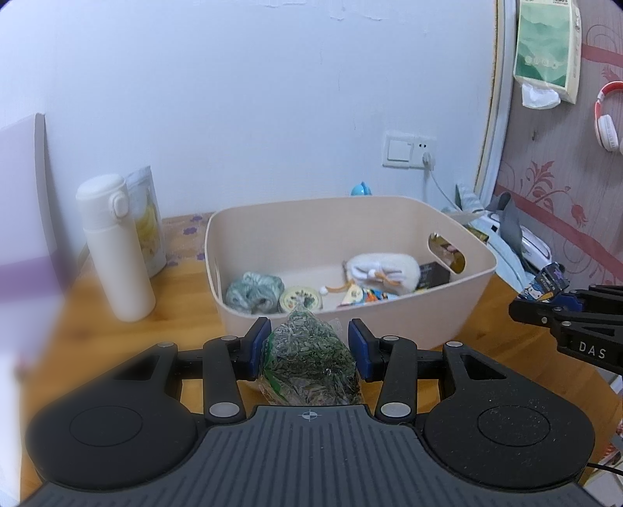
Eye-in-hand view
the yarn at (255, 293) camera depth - 13.0 inches
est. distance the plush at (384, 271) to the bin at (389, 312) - 5.9 inches
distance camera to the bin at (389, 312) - 8.5 inches
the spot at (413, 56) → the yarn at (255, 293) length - 25.9 inches
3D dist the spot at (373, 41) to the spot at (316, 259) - 20.3 inches
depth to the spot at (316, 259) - 16.4 inches
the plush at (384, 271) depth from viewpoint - 14.2 inches
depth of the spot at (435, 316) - 9.8 inches
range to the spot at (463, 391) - 2.5 inches
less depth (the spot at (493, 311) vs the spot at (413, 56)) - the spot at (493, 311)
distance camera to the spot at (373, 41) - 20.3 inches
